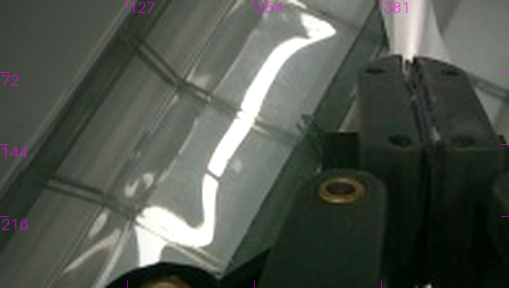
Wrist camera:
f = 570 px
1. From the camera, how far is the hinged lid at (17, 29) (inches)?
Approximately 9.0 in
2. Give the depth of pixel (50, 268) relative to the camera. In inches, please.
Approximately 8.1 in
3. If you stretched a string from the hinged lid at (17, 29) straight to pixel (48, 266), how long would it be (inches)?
Approximately 3.5 in
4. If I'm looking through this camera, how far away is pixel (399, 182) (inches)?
Approximately 3.3 in
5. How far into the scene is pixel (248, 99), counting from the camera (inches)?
Approximately 8.1 in
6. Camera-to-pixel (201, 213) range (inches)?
Approximately 7.9 in
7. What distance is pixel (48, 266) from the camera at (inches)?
Approximately 8.0 in
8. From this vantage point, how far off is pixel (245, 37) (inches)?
Approximately 8.4 in
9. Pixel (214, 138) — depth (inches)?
Approximately 8.1 in
